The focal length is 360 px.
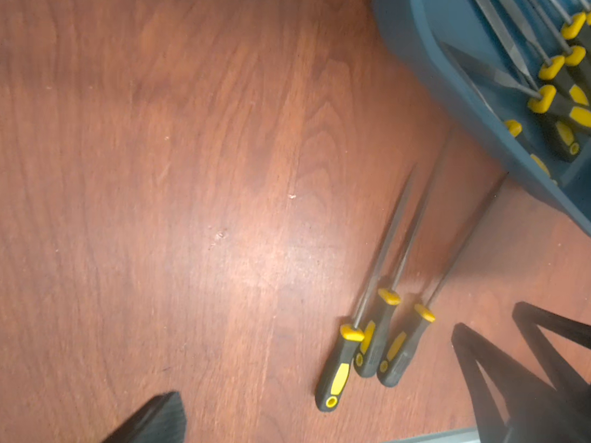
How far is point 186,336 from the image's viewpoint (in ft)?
0.786

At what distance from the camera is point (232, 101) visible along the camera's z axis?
197 mm

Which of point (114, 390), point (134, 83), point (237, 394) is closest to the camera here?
point (134, 83)

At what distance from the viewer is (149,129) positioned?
0.195m

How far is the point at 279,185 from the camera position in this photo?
0.717 feet

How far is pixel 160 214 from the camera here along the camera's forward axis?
8.30 inches

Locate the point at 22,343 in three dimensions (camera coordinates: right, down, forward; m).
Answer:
(-0.139, 0.058, 0.220)

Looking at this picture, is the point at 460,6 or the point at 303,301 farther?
the point at 303,301

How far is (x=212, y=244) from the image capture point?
0.731 feet

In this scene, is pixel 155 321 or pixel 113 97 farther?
pixel 155 321

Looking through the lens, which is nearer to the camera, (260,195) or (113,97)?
(113,97)

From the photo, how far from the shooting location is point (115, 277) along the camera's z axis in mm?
218

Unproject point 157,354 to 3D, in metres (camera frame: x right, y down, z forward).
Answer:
(-0.079, 0.073, 0.239)

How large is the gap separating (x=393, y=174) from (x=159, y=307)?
159 mm

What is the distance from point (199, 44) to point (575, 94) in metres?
0.247

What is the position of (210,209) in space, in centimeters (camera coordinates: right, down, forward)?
(-4.5, -0.7, 21.5)

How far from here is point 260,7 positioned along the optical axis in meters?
0.184

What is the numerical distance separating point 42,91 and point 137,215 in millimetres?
66

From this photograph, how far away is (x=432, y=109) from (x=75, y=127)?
195 millimetres

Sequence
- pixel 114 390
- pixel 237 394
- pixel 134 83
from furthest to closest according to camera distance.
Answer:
pixel 237 394 > pixel 114 390 > pixel 134 83

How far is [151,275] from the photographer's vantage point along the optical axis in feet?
0.727

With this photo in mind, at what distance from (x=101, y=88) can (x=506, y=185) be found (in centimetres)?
26.3

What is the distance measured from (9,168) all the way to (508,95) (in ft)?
0.933
